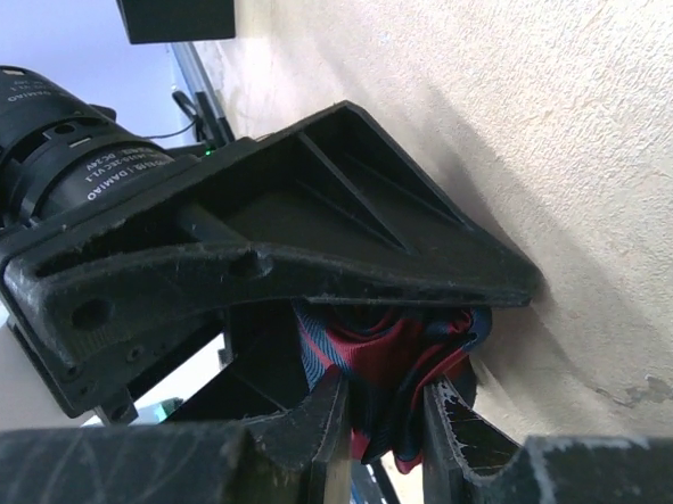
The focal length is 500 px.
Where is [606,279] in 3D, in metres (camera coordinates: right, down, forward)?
(0.068, 0.007, 0.117)

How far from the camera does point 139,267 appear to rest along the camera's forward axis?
105mm

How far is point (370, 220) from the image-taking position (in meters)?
0.138

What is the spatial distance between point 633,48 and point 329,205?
0.085 meters

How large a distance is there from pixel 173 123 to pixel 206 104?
0.289 metres

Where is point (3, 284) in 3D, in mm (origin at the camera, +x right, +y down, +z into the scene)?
(-64, 6, 103)

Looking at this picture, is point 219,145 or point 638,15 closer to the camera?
point 638,15

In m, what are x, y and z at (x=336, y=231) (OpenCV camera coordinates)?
(0.000, -0.006, 0.137)

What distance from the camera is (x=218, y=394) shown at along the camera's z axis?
0.563ft

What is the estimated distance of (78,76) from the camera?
2.381ft

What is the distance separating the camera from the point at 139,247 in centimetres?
11.7

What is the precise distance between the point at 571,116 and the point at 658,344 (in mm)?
58

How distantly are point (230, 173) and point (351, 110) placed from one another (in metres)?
0.045

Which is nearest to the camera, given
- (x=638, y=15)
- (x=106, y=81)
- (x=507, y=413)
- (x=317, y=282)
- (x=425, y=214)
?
(x=638, y=15)

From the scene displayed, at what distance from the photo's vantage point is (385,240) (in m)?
0.137

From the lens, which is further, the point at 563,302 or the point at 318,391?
the point at 563,302

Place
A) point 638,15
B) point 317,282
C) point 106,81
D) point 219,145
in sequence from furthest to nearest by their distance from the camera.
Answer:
point 106,81 → point 219,145 → point 317,282 → point 638,15

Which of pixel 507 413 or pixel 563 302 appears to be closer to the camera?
pixel 563 302

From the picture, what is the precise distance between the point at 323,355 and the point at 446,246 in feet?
0.150

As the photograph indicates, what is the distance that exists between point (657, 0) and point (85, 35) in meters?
0.752

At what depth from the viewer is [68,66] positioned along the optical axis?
0.710m

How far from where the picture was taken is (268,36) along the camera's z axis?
12.76 inches

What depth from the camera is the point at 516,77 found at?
130 millimetres
